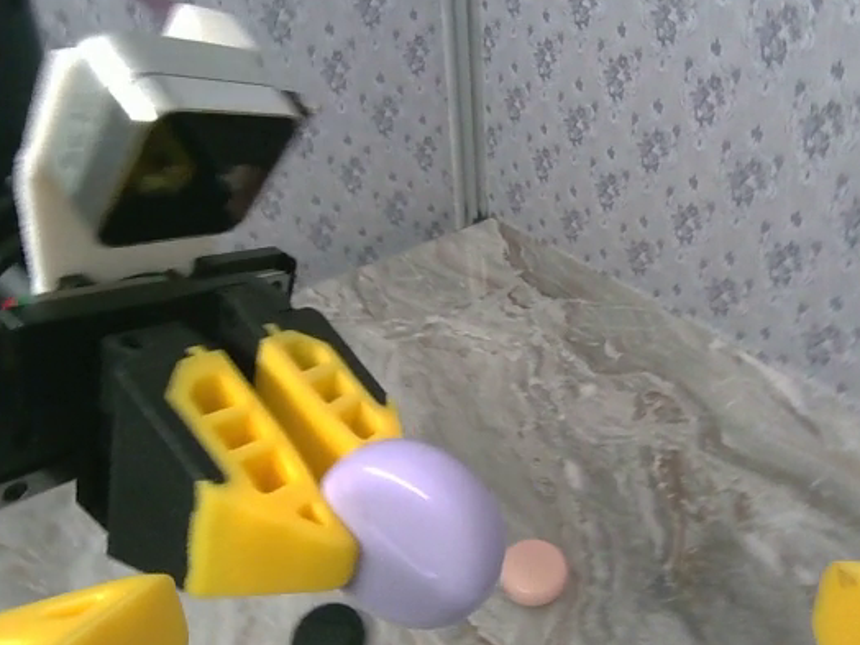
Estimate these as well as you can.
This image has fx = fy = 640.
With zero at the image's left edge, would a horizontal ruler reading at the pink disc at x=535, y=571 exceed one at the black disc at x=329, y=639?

yes

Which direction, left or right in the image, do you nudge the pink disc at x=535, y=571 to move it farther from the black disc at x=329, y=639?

right

